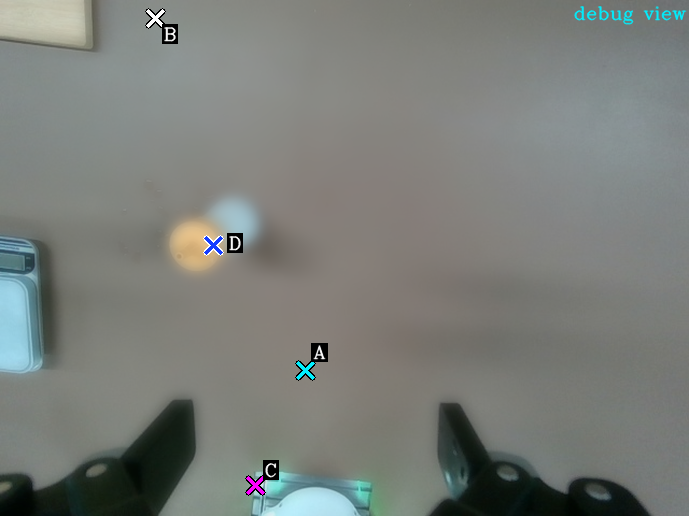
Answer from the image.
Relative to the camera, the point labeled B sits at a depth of 0.522 m.
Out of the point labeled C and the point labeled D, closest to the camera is the point labeled D.
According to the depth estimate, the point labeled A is 0.641 m from the camera.
